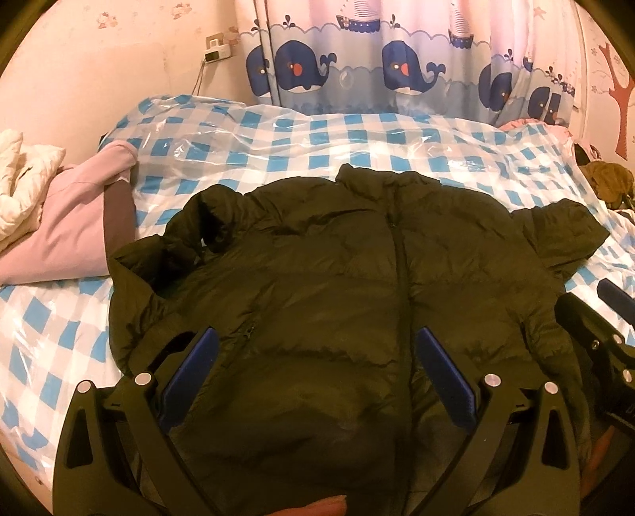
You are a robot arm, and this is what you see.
[INFO] sensor-to-spot at (162, 104) distance (inches): 23.5
[INFO] sensor-to-spot at (187, 428) distance (inches): 6.0
[INFO] sensor-to-spot at (502, 278) distance (inches): 9.8
[INFO] sensor-to-spot at (330, 317) distance (inches): 9.5
[INFO] sensor-to-spot at (148, 402) distance (inches): 2.2
[INFO] sensor-to-spot at (180, 164) distance (inches): 21.7
